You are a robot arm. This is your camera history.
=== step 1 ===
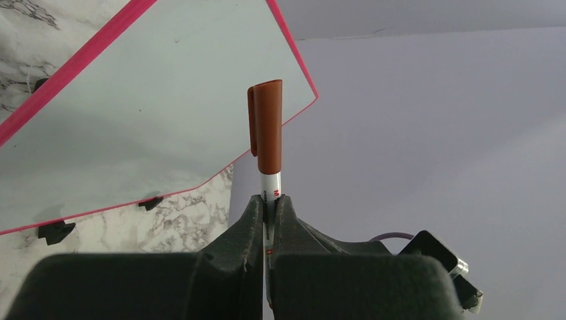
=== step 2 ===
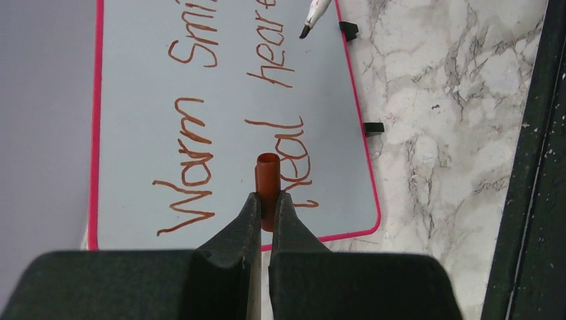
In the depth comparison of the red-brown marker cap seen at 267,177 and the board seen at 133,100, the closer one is the red-brown marker cap.
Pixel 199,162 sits twenty-six centimetres from the camera.
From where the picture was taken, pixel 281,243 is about eight centimetres away.
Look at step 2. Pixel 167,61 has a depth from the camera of twenty-eight centimetres.
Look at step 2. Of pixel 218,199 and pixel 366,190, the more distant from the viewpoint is pixel 366,190.
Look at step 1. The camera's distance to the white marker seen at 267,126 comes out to twelve centimetres.
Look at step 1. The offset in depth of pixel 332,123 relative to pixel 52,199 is sixty centimetres.
